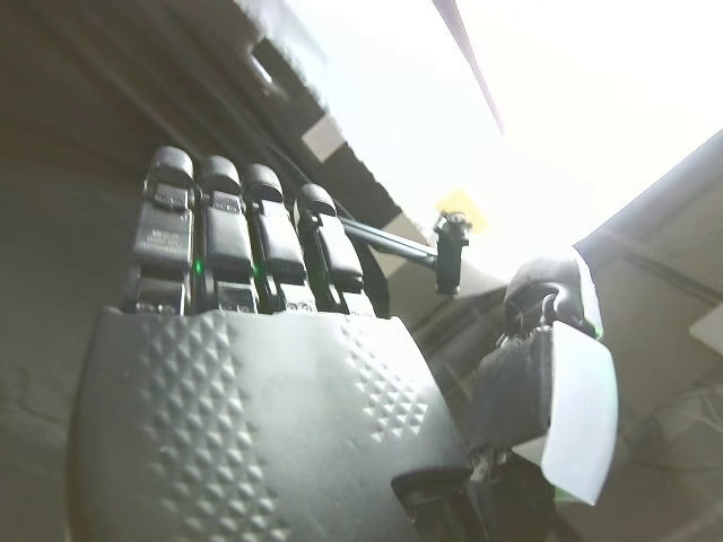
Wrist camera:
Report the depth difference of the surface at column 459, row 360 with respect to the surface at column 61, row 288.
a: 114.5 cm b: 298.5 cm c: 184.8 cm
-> c
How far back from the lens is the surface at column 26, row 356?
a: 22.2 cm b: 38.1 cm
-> b
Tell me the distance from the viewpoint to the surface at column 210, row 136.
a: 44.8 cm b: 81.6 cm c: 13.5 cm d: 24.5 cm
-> b
